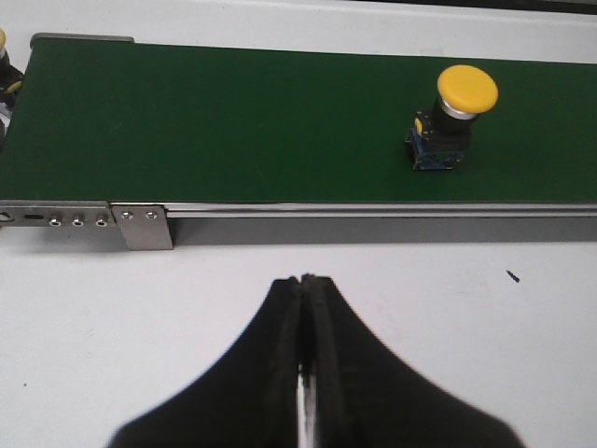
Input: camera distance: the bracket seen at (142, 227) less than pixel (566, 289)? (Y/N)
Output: Y
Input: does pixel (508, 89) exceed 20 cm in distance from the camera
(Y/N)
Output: Y
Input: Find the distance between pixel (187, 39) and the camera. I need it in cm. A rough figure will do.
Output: Close to 48 cm.
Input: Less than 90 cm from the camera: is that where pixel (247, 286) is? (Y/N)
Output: Y
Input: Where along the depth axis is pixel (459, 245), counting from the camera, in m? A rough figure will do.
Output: Maybe 0.40 m.
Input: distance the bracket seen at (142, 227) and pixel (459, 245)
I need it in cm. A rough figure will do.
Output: About 26 cm, straight-line.
